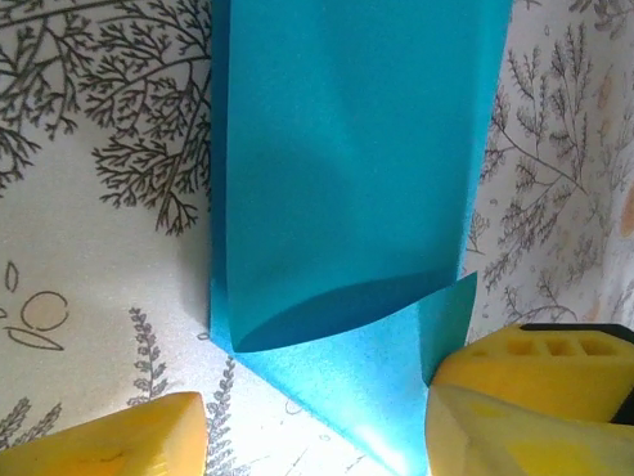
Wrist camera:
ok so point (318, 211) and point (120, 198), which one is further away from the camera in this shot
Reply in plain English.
Point (318, 211), it's more distant.
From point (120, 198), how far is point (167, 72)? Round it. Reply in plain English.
Approximately 1 in.
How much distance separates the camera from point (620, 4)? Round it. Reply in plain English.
Looks like 8 in.
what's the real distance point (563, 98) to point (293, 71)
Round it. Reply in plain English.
The distance is about 5 in.
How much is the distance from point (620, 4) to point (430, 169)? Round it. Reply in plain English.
Roughly 6 in in a straight line.
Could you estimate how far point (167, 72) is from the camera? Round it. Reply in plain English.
Close to 3 in.
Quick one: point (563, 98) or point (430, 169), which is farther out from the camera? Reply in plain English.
That would be point (563, 98).
